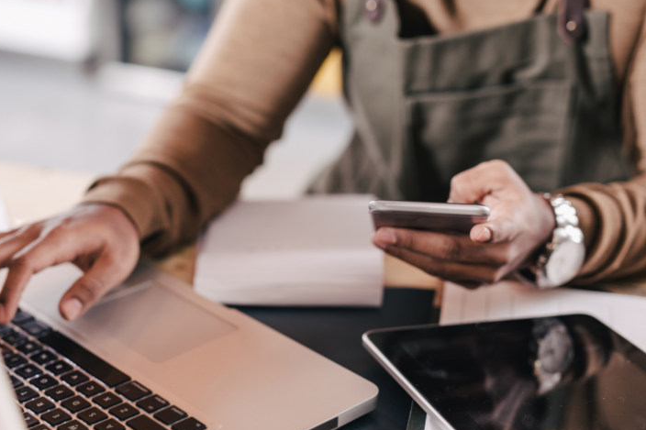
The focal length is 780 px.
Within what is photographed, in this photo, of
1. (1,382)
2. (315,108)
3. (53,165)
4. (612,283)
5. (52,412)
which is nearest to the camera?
(1,382)

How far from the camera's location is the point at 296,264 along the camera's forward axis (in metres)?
0.76

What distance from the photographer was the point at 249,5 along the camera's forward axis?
1.04m

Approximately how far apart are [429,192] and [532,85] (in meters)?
0.21

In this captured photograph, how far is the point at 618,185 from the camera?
847mm

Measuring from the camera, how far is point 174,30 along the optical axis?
9.99 feet

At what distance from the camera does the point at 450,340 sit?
644mm

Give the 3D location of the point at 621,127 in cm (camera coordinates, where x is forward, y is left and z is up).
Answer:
(105, -39, 11)

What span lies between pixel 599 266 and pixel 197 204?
16.9 inches

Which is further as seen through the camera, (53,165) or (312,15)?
(53,165)

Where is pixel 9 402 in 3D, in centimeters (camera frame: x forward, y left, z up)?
(35, 14, -9)

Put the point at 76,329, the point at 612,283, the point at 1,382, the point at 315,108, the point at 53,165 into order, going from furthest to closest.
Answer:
the point at 315,108 → the point at 53,165 → the point at 612,283 → the point at 76,329 → the point at 1,382

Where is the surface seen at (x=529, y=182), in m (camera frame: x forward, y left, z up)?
(1.10, -0.28, 0.04)

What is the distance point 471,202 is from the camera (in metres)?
0.76

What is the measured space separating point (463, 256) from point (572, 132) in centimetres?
39

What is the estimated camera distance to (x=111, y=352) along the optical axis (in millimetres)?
626

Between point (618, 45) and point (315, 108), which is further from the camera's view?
point (315, 108)

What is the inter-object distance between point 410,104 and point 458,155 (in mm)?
102

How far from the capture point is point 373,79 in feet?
3.60

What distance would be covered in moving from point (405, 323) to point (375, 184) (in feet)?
1.60

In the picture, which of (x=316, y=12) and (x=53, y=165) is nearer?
(x=316, y=12)

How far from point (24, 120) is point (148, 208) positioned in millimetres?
2158

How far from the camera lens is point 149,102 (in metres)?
2.98
